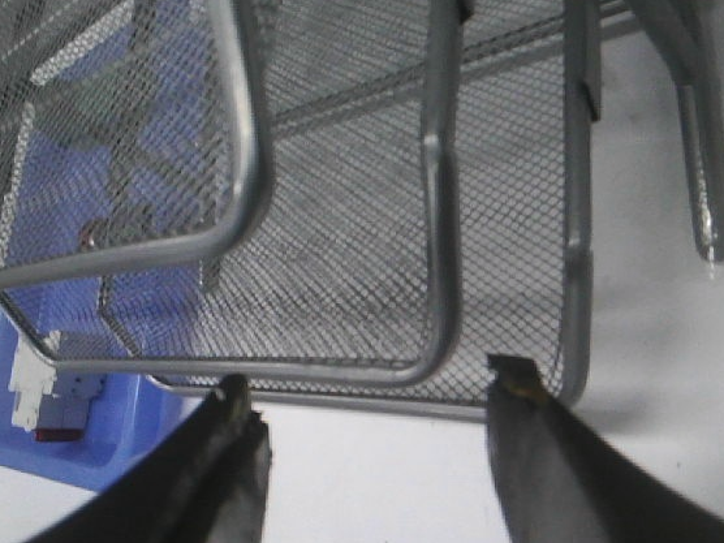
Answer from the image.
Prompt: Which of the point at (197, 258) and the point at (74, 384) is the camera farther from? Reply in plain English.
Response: Farther: the point at (74, 384)

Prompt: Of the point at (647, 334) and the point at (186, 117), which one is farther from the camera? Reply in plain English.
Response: It would be the point at (647, 334).

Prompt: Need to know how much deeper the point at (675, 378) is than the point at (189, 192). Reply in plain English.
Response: Close to 0.081 meters.

